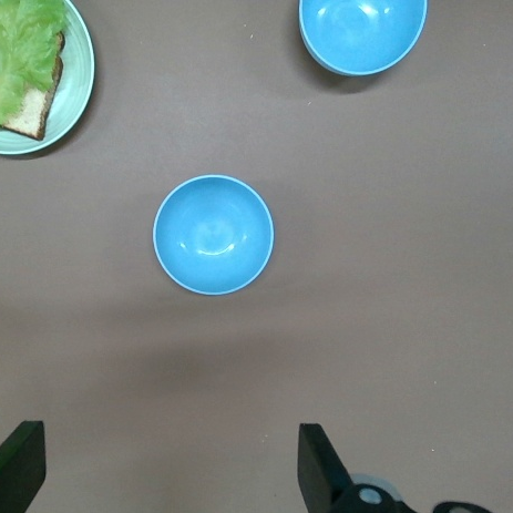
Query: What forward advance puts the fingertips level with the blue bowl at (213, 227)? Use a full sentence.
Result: In the gripper's forward direction, the gap from the tips to the blue bowl at (213, 227) measures 36.7 cm.
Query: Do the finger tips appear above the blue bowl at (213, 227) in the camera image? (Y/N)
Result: N.
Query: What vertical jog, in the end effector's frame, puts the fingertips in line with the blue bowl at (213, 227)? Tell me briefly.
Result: Move 8.3 cm up.
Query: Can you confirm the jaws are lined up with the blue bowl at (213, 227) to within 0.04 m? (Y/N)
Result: N
